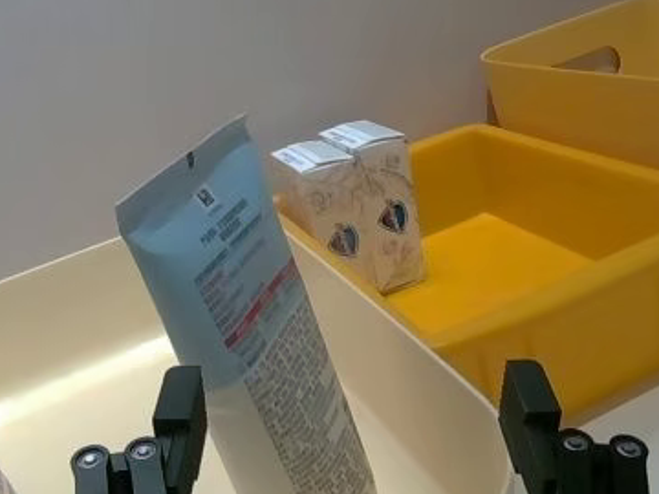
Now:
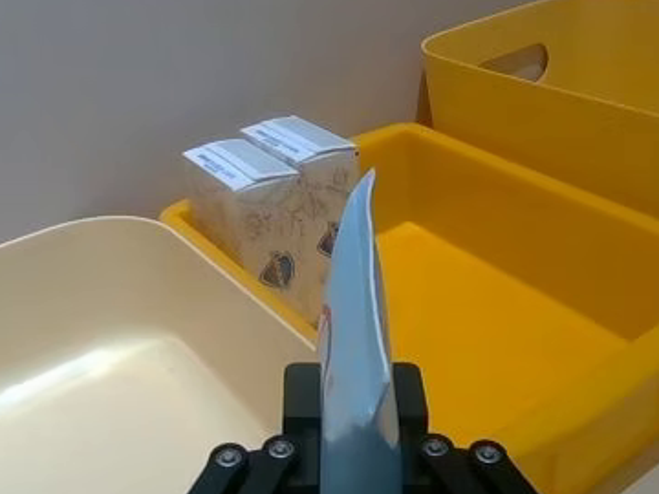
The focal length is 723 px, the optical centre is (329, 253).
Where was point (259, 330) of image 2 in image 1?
[313, 275]
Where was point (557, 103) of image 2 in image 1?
[580, 83]
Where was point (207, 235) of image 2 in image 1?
[291, 217]
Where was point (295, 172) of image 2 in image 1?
[351, 157]
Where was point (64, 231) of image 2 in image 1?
hidden
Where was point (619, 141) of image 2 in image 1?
[630, 108]
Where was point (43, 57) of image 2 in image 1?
[162, 85]
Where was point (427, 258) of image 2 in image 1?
[494, 239]
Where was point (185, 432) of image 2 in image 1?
hidden
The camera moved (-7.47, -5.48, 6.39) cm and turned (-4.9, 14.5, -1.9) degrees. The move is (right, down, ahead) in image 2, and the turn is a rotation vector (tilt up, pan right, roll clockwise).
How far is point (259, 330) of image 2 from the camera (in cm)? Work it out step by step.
Same point in image 1: (313, 275)
Lens distortion: small
With the camera's turn undone = (313, 275) rotated by (4.9, -14.5, 1.9) degrees = (125, 209)
Disparity in x = 125 − 259 = -134 px
Pixels from centre = 125 − 329 = -204 px
Depth = (focal length × move right − pixels from centre × move ahead) / disparity = (723 × (-7.47) − (-204) × 6.39) / (-134) = (-5400.81 − (-1303.56)) / (-134) = -4097.25 / (-134) = 30.6 cm
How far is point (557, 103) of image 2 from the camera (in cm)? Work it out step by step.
Same point in image 1: (580, 83)
Lens distortion: small
With the camera's turn undone = (580, 83) rotated by (4.9, -14.5, 1.9) degrees = (397, 32)
Disparity in x = 397 − 557 = -160 px
Pixels from centre = 397 − 329 = 68 px
Depth = (focal length × move right − pixels from centre × move ahead) / disparity = (723 × (-7.47) − 68 × 6.39) / (-160) = (-5400.81 − 434.52) / (-160) = -5835.33 / (-160) = 36.5 cm
